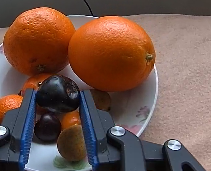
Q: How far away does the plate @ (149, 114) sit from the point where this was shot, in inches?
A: I'd say 6 in.
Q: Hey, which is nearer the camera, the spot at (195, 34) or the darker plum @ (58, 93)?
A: The darker plum @ (58, 93), it seems.
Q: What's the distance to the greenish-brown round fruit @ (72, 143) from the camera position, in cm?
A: The depth is 13 cm.
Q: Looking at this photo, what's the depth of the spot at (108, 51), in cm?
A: 14 cm, roughly.
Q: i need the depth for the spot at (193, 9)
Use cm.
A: Depth: 41 cm.
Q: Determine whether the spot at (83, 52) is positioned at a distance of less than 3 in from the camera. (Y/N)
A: N
